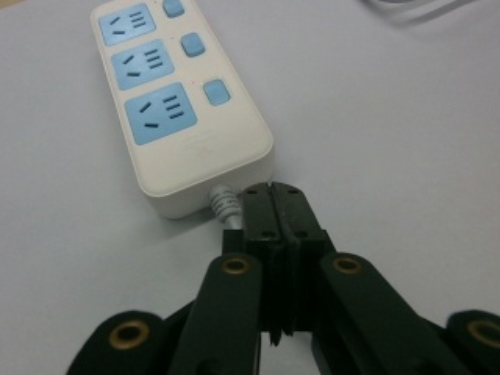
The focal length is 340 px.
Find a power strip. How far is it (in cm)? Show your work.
Pixel: (197, 133)
Edge pixels: (118, 117), (239, 80)
Size in the image = √((239 - 118)² + (117 - 80)²) = 127 px
Physical size ≈ 7.0 cm
Depth = focal length · physical size / size in the image = 340 · 7.0 / 127 = 18.7 cm
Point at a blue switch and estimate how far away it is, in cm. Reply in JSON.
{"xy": [216, 89], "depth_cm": 18.8}
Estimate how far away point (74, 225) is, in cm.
18.9
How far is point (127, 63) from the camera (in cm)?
20.5
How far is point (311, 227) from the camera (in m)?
0.086
